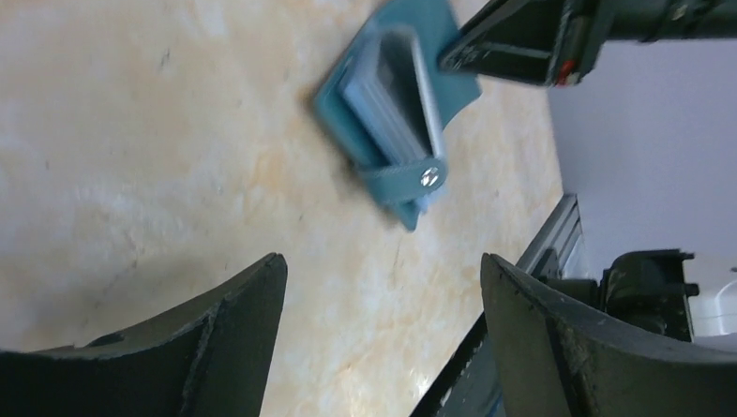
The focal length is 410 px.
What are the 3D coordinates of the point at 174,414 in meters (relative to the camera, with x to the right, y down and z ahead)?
(-0.034, 0.036, 0.071)

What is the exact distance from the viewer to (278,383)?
18.4 centimetres

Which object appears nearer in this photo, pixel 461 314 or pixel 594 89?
pixel 461 314

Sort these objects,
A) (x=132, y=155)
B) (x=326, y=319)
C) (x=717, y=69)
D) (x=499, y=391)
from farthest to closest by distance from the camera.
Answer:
(x=717, y=69) → (x=499, y=391) → (x=326, y=319) → (x=132, y=155)

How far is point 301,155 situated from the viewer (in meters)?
0.207

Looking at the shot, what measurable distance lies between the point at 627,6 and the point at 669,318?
278 millimetres

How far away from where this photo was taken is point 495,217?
40.8 centimetres

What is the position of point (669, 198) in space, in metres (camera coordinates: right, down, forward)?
(0.482, -0.017, 0.626)

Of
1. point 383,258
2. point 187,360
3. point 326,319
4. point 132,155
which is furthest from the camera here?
point 383,258

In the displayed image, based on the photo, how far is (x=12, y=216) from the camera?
0.118 m

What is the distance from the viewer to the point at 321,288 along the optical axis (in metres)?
0.210

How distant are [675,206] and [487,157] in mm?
435

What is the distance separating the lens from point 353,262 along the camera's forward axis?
23.2cm

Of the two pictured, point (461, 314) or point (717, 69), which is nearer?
point (461, 314)

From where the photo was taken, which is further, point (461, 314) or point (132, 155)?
point (461, 314)

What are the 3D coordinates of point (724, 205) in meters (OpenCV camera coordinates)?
(0.538, -0.004, 0.587)

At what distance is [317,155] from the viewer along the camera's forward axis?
0.216m

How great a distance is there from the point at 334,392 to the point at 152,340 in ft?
0.518

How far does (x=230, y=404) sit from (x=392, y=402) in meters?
0.176

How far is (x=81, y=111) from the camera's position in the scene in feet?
0.438

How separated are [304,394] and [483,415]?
8.37 inches

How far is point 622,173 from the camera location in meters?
0.655

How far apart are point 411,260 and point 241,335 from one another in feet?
0.612
